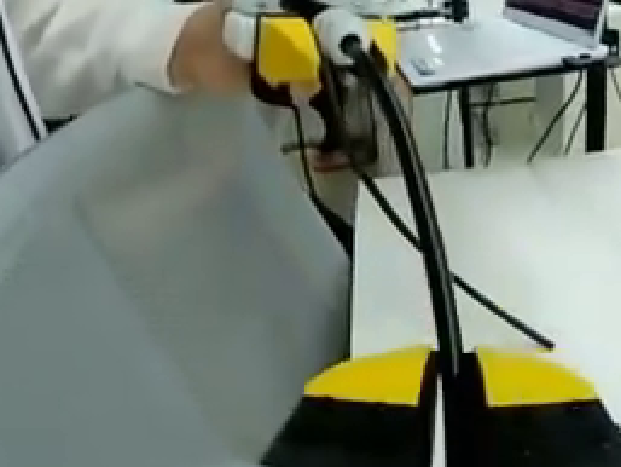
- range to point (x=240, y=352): 34.3 cm.
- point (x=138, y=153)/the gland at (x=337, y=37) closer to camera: The gland at (x=337, y=37).
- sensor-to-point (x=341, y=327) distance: 45.2 cm.
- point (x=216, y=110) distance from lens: 42.1 cm.
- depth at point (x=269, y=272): 40.5 cm.
